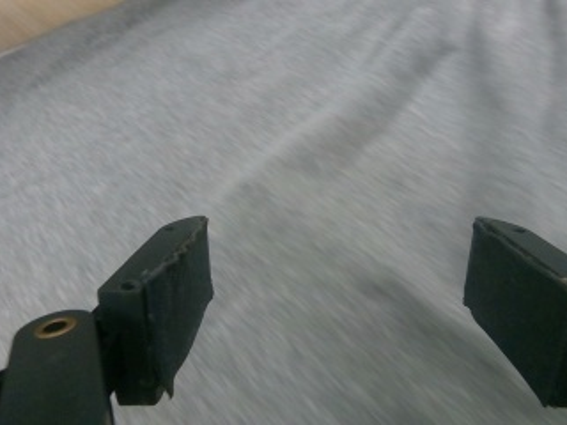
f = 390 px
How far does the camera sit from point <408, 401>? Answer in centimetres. ~11.4 centimetres
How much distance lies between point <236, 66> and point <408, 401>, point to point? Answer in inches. ~7.5 inches
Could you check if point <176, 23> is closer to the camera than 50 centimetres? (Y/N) Y
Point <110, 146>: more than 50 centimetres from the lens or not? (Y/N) N
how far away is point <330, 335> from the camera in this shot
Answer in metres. ~0.129 metres
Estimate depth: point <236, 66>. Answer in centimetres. ~22.5 centimetres
